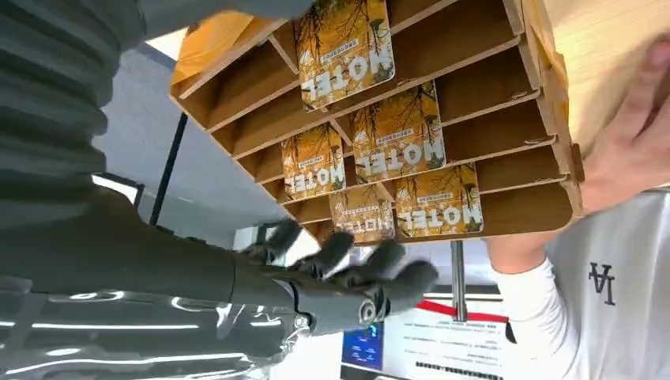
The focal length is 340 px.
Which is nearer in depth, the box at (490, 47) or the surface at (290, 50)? box at (490, 47)
